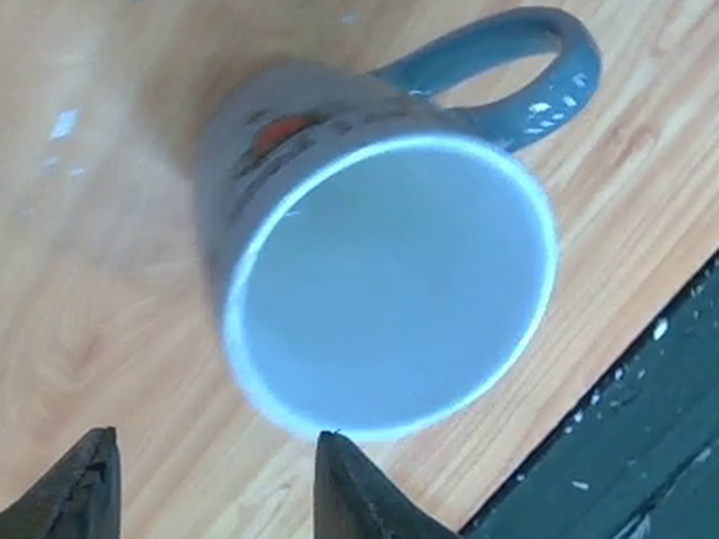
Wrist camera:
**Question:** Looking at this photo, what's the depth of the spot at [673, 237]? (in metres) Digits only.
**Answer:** 0.321

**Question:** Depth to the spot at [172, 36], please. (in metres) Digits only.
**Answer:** 0.231

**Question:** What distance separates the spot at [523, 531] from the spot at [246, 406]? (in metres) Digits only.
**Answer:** 0.140

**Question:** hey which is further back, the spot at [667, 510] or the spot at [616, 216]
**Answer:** spot at [667, 510]

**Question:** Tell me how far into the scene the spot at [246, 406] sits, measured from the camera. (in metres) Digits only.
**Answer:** 0.296

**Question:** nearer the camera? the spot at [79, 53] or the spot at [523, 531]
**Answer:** spot at [79, 53]

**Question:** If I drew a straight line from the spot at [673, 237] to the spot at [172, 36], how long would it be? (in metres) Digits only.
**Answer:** 0.182

